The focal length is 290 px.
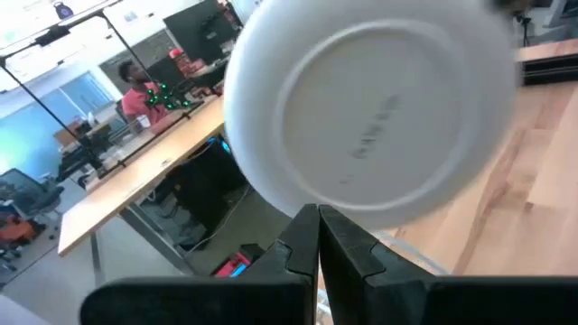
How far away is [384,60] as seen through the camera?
156mm

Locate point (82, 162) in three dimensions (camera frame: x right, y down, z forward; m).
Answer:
(-1.750, -0.019, 2.427)

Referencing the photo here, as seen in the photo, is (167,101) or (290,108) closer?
(290,108)

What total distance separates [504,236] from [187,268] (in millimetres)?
2097

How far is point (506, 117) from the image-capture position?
0.18 metres

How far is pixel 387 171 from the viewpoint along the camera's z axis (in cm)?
18.9

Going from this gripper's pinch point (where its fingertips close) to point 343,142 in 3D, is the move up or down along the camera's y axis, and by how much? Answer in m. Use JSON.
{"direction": "up", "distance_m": 0.033}

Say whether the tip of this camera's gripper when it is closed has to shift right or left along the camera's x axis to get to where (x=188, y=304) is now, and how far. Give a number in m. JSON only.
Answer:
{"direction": "left", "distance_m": 0.022}

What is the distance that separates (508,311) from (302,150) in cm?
14.9

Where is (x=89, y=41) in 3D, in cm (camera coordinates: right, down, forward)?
(-239.1, -146.1, 342.9)

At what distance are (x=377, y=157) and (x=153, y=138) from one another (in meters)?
2.43

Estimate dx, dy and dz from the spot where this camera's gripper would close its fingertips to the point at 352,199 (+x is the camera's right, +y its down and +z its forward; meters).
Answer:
(0.031, 0.005, 0.089)

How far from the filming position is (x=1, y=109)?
3423 millimetres

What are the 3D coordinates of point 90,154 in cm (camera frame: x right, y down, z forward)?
(-165.7, -8.5, 239.2)

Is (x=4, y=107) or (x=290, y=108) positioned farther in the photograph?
(x=4, y=107)

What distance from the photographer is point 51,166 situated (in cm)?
383.7

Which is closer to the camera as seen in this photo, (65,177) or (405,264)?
(405,264)

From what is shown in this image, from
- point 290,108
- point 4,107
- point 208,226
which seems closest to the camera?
point 290,108

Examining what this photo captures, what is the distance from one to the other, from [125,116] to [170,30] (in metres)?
0.94

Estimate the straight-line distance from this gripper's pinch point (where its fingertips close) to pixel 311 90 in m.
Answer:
0.08

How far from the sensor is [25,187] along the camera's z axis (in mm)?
3760

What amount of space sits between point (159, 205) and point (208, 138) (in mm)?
695

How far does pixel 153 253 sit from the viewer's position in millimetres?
2606

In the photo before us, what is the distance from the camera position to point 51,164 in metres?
3.83

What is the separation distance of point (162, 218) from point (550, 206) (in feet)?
7.24

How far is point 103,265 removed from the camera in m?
2.90

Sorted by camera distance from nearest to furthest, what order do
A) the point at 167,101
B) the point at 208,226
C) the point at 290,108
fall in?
the point at 290,108
the point at 208,226
the point at 167,101
